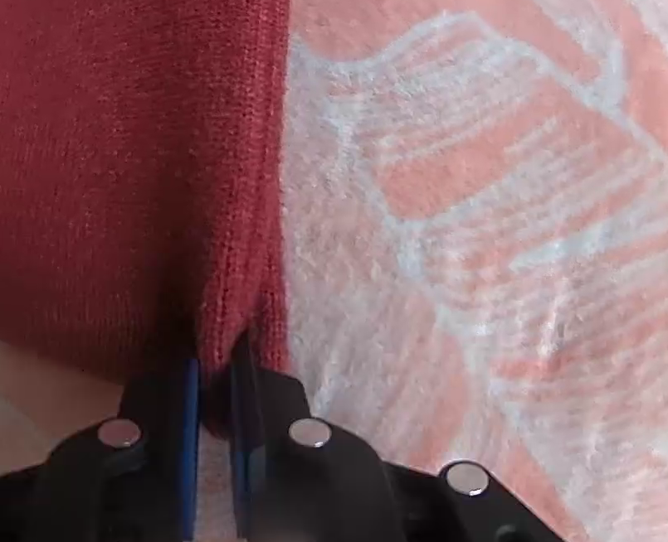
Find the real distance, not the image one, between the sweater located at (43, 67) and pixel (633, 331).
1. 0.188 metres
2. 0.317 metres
1.
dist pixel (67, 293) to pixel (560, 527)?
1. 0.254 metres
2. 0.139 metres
2.
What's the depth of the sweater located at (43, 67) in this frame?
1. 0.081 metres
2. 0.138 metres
2.
